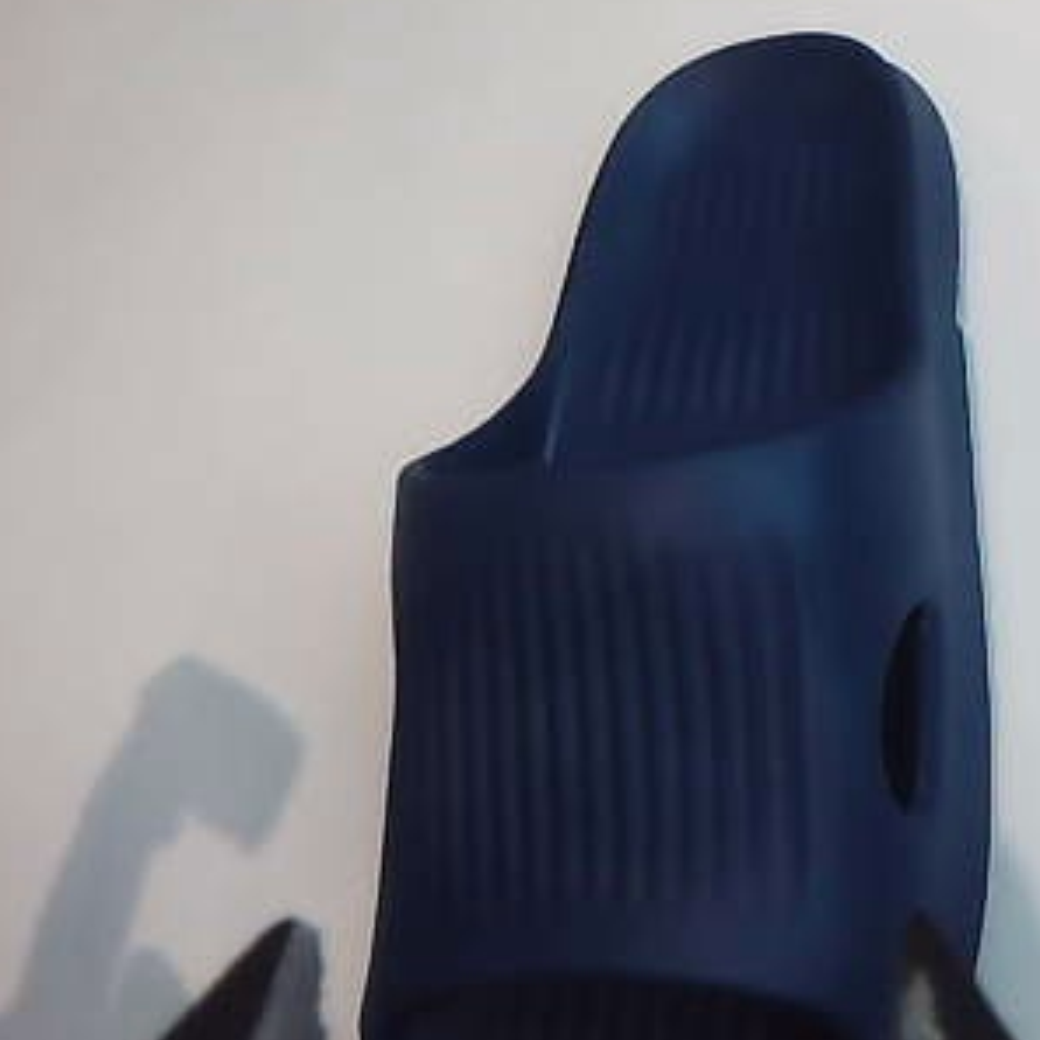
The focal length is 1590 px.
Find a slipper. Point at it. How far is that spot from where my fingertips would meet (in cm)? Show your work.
Where the fingertips would meet: at (610, 954), depth: about 9.6 cm
Slipper: at (688, 768), depth: about 26.4 cm
Ahead = object depth - fingertip depth = 26.4 - 9.6 = 16.8 cm
Right of the fingertips: about -0.3 cm
Down from the fingertips: about 3.5 cm
Total distance = sqrt(ahead^2 + right^2 + down^2) = sqrt(16.8^2 + (-0.3)^2 + 3.5^2) = 17.2 cm
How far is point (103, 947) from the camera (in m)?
0.365
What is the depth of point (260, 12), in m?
0.536
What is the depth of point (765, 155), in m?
0.373
